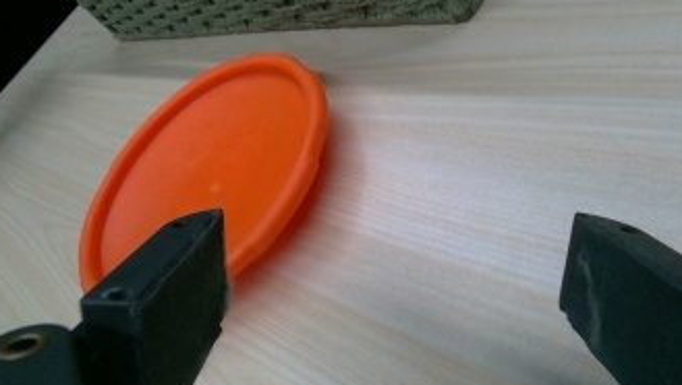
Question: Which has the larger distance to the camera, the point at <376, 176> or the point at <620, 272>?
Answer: The point at <376, 176>.

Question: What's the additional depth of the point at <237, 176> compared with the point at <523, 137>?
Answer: 2.7 inches.

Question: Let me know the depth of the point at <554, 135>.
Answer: 6.2 inches.

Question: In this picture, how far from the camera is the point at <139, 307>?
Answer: 2.5 inches.

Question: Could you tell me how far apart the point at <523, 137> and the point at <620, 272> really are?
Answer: 3.7 inches.

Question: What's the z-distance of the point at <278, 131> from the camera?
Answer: 8.9 inches.

